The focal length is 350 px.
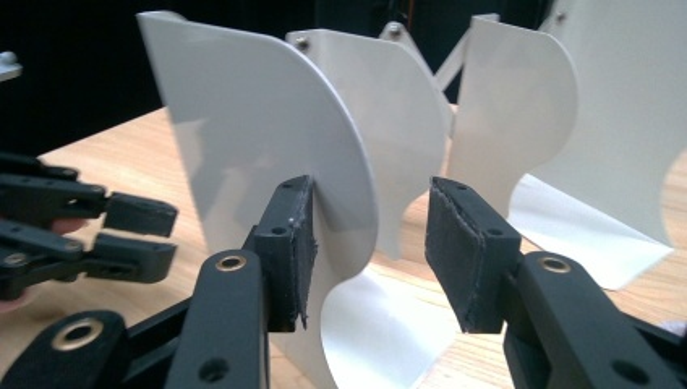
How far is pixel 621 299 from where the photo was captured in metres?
0.23

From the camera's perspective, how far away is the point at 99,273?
0.18 m

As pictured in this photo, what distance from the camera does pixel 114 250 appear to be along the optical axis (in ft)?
0.58

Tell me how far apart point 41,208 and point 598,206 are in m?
0.41

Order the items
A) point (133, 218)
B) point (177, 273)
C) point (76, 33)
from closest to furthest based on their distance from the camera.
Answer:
1. point (133, 218)
2. point (177, 273)
3. point (76, 33)

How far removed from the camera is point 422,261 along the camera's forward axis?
262 millimetres

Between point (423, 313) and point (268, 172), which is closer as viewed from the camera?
point (268, 172)

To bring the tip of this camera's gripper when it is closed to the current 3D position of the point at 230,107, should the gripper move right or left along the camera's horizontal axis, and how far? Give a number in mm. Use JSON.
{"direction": "left", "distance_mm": 52}

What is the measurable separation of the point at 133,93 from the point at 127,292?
1.20 meters

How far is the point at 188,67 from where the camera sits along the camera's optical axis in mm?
139

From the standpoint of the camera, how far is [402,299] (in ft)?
0.77

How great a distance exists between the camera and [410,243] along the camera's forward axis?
0.913ft

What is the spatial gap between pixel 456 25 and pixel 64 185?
179.1 cm

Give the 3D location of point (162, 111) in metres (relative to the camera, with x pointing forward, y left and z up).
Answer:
(0.525, 0.269, 0.125)

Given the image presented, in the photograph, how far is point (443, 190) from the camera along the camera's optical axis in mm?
96

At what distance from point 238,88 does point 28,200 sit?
0.16m

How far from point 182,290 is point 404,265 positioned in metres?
0.16

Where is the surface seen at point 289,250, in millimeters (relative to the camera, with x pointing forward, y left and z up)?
(72, 11, -11)

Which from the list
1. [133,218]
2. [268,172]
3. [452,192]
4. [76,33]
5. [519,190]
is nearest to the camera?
[452,192]

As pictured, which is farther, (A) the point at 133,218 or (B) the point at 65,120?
(B) the point at 65,120

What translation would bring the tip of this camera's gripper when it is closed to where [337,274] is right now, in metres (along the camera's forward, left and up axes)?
(0.011, 0.011, -0.022)

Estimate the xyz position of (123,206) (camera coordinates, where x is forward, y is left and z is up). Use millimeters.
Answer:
(219, 137, -8)

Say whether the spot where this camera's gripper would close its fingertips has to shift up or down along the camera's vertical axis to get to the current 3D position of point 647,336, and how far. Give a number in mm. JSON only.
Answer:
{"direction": "down", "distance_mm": 18}

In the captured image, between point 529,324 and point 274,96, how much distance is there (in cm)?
9.7

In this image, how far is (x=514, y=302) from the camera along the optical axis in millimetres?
70

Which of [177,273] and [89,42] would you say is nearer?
[177,273]

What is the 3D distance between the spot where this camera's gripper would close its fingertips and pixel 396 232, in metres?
0.15
